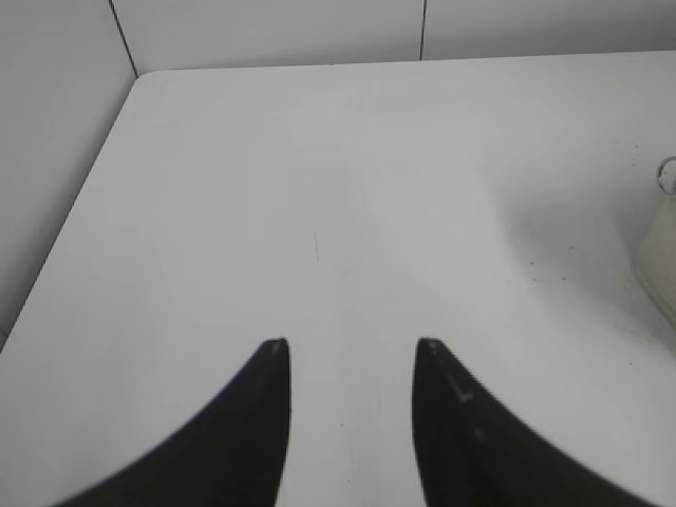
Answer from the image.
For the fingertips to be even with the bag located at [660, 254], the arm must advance 0.26m.
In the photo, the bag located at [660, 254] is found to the right of the gripper.
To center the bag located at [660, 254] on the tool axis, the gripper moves 0.24m right and 0.08m down.
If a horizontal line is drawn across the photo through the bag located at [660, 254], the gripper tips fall below it.
